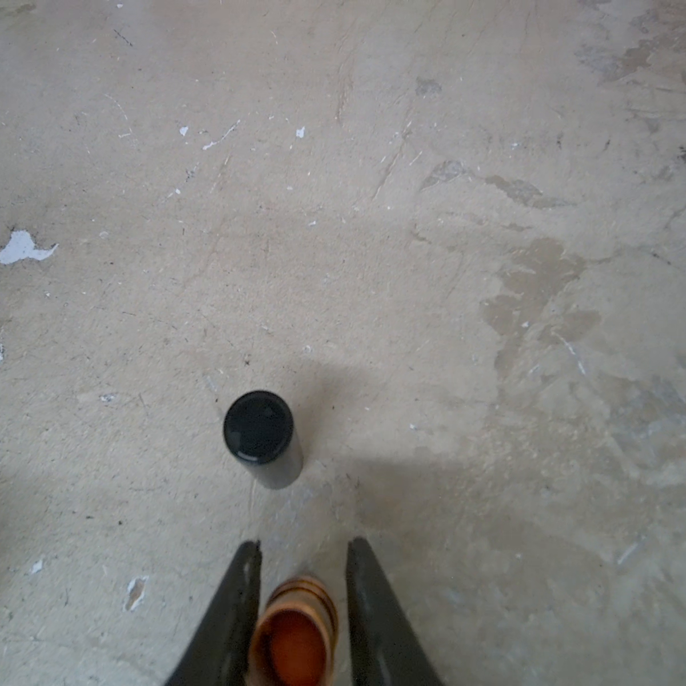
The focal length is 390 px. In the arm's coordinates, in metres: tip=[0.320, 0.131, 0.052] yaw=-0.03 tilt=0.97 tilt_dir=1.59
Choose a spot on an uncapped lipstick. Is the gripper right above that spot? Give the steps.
Uncapped lipstick: at (294, 635)
Where the gripper would land: (309, 564)
Error right in the image ≈ -0.002 m
Error up in the image ≈ -0.014 m
Image right, in the arm's axes = (cos(yaw), sin(yaw)) = (cos(-0.03), sin(-0.03)) = (1.000, -0.030)
Image up, in the arm's axes = (-sin(yaw), cos(yaw)) = (0.030, 1.000)
Move = error right × image right + error up × image up = -0.002 × (1.000, -0.030) + (-0.014) × (0.030, 1.000) = (-0.002, -0.014) m
Goal = tip + move = (0.320, 0.131) + (-0.002, -0.014) = (0.318, 0.117) m
Length of the move = √((-0.002)² + (-0.014)²) = 0.014 m
Lined up (within 0.02 m)? 0.014 < 0.02, so yes
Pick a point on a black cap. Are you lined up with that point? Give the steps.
Black cap: at (263, 437)
Where the gripper would land: (309, 564)
Error right in the image ≈ -0.011 m
Error up in the image ≈ 0.028 m
Image right, in the arm's axes = (cos(yaw), sin(yaw)) = (cos(-0.03), sin(-0.03)) = (1.000, -0.030)
Image up, in the arm's axes = (-sin(yaw), cos(yaw)) = (0.030, 1.000)
Move = error right × image right + error up × image up = -0.011 × (1.000, -0.030) + 0.028 × (0.030, 1.000) = (-0.010, 0.028) m
Goal = tip + move = (0.320, 0.131) + (-0.010, 0.028) = (0.310, 0.159) m
Length of the move = √((-0.010)² + 0.028²) = 0.030 m
Lined up (within 0.02 m)? 0.030 ≥ 0.02, so no
